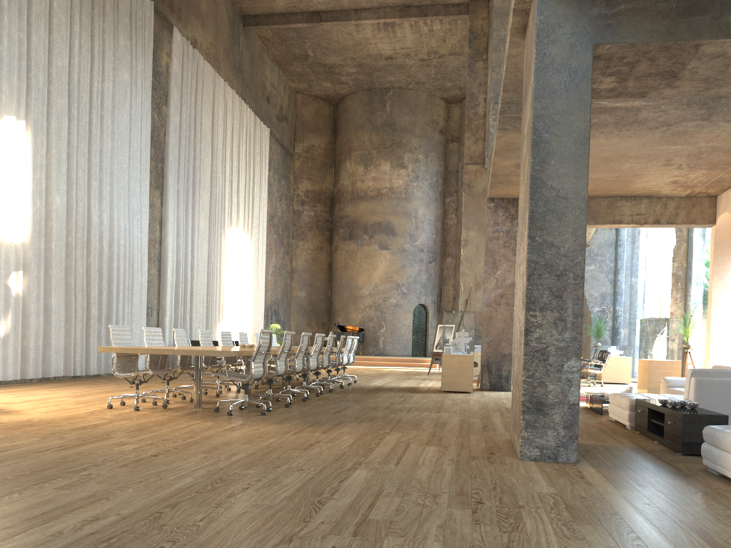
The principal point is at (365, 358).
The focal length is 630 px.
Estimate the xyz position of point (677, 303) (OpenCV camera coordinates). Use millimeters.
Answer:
(7975, -1413, 16057)

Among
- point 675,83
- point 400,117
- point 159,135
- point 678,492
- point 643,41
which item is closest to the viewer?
point 678,492

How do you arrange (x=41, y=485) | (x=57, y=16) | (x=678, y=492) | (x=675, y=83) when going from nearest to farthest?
1. (x=41, y=485)
2. (x=678, y=492)
3. (x=675, y=83)
4. (x=57, y=16)

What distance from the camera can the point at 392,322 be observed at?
26.4m

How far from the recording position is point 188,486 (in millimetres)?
3778

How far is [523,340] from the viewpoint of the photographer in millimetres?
4998

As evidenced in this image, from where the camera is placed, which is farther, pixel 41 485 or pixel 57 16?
pixel 57 16

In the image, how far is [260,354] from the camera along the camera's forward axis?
7.58m

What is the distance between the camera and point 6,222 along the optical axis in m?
10.3

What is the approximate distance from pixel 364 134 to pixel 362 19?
6.63 m

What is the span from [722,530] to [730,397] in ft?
14.2

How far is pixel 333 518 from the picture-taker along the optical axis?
320cm

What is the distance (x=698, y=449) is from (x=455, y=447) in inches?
82.4

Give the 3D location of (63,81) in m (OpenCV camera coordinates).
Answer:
(-5.59, -5.13, 11.62)

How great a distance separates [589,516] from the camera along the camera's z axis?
3.38 metres

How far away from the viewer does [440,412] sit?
8.30 meters

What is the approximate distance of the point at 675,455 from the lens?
5.45 metres

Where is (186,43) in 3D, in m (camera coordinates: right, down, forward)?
(-4.68, -8.26, 16.41)

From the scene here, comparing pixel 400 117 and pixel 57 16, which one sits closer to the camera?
pixel 57 16

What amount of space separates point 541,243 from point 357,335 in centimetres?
2037

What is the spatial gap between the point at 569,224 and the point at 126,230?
11371mm

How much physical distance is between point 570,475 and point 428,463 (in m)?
1.02

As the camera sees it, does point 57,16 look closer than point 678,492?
No
